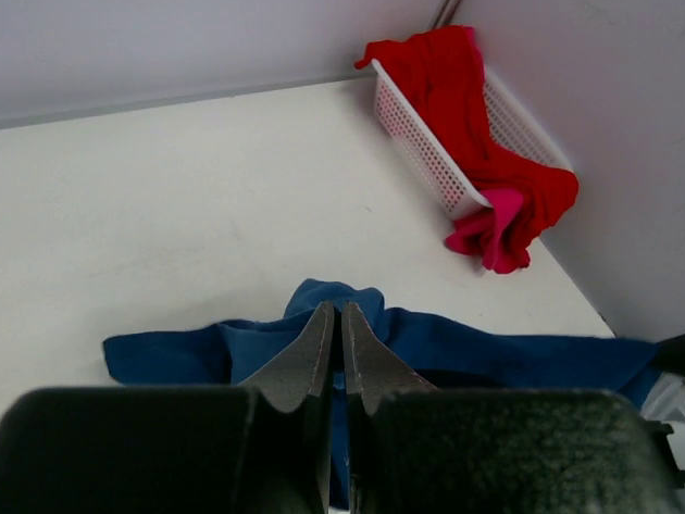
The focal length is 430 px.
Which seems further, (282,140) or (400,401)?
(282,140)

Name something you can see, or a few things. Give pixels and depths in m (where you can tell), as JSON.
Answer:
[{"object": "red t-shirt", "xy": [450, 82], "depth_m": 0.829}, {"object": "white mesh basket", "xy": [423, 158]}]

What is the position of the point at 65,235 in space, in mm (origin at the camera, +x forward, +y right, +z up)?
(525, -343, 27)

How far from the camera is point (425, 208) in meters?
0.729

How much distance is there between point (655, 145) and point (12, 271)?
0.898m

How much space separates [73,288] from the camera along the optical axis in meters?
0.497

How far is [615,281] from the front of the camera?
758 millimetres

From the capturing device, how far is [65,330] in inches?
18.58

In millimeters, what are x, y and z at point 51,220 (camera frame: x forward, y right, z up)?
(530, -364, 46)

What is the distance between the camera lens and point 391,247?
0.665m

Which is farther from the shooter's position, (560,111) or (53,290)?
(560,111)

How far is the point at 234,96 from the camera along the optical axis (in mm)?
732

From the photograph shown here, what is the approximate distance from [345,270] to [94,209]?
13.56 inches

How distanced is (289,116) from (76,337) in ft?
1.568

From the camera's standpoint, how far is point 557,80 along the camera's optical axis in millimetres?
746

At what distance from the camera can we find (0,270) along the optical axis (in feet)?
1.585

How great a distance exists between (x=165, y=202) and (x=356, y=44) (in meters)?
0.489

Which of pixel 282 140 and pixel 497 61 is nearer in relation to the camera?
pixel 282 140
